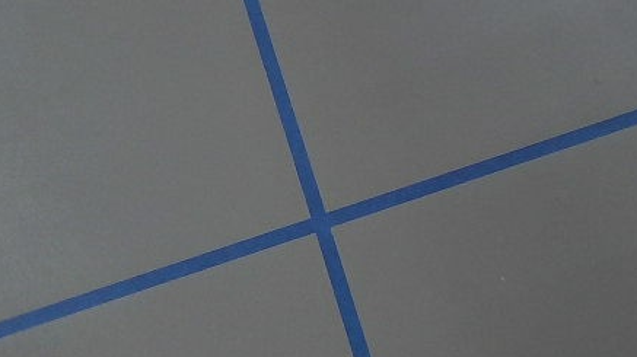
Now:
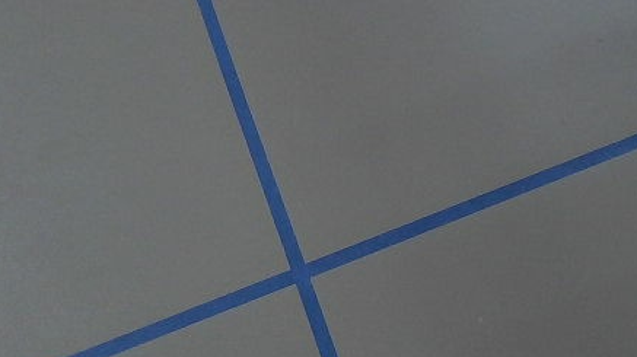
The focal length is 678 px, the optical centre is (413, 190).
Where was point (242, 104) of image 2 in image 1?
[267, 46]
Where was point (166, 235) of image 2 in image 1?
[185, 177]
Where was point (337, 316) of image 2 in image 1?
[356, 268]
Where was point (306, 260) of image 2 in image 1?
[327, 209]
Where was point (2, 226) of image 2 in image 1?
[17, 159]
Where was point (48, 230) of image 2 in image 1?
[65, 166]
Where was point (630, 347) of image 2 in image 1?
out of view
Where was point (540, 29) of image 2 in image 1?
out of view
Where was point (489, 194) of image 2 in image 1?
[517, 152]
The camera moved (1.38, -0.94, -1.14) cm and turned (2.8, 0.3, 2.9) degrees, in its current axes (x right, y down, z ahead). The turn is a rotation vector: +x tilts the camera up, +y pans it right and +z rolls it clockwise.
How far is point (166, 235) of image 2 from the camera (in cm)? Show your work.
Match in image 1: (185, 177)
Lens distortion: small
Without the rotation = (185, 177) rotated by (-2.8, -0.3, -2.9) degrees = (181, 222)
Shift in x = 181 - 166 = 15 px
Pixels from centre = 181 - 413 = -232 px
Depth = (focal length · move right - pixels from centre · move ahead) / shift = (678 · 1.38 - (-232) · (-1.14)) / 15 = (935.64 - 264.48) / 15 = 671.16 / 15 = 44.7 cm
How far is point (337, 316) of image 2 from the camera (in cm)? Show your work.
Match in image 1: (356, 268)
Lens distortion: small
Without the rotation = (356, 268) rotated by (-2.8, -0.3, -2.9) degrees = (357, 305)
Shift in x = 357 - 337 = 20 px
Pixels from centre = 357 - 413 = -56 px
Depth = (focal length · move right - pixels from centre · move ahead) / shift = (678 · 1.38 - (-56) · (-1.14)) / 20 = (935.64 - 63.84) / 20 = 871.8 / 20 = 43.6 cm
